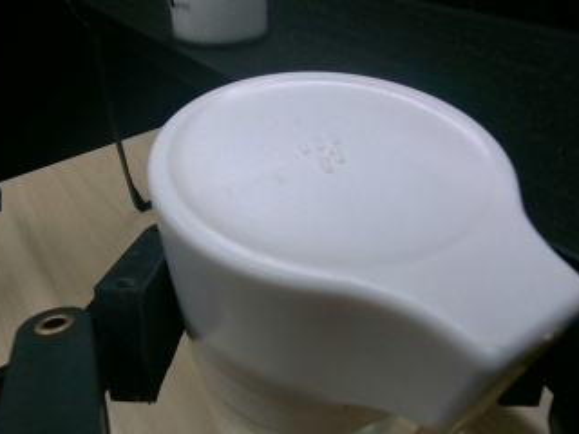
Camera distance of pixel (250, 273)? -> About 61 millimeters.
the depth at pixel (46, 183)? -> Somewhere near 548 millimeters.
I want the one farther from the camera, pixel (6, 252) or pixel (107, 339). -> Pixel (6, 252) is further.
What depth would a depth sensor at the camera report for pixel (364, 319)? -> Approximately 61 millimeters.
